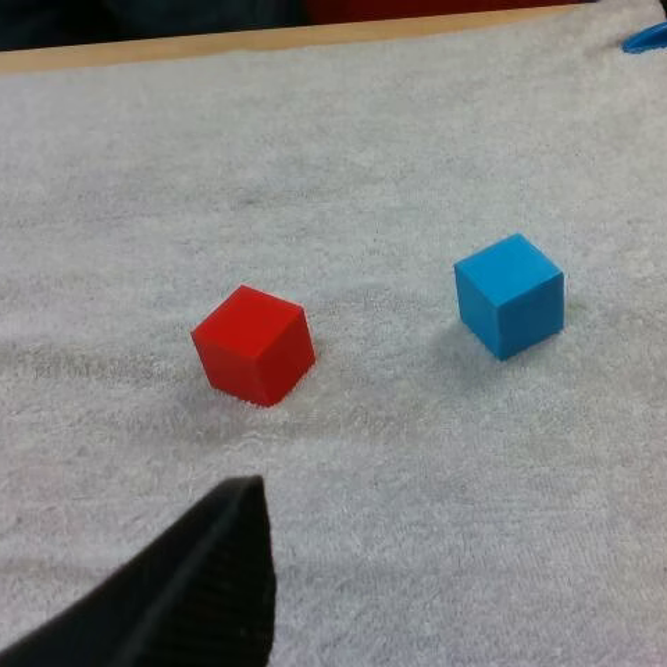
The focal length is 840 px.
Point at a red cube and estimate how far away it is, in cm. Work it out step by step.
Pixel: (253, 343)
Edge pixels: (214, 386), (299, 306)
Apparent size = √((299 - 214)² + (386 - 306)²) = 117 px
Actual size ≈ 6.0 cm
Distance from the camera = focal length · actual size / apparent size = 840 · 6.0 / 117 = 43.1 cm
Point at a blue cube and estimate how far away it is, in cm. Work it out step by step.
Pixel: (509, 285)
Edge pixels: (488, 247), (536, 343)
Apparent size = √((536 - 488)² + (343 - 247)²) = 107 px
Actual size ≈ 5.4 cm
Distance from the camera = focal length · actual size / apparent size = 840 · 5.4 / 107 = 42.4 cm
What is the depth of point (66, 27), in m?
0.783
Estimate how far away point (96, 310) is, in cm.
47.4
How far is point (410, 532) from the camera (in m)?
0.361
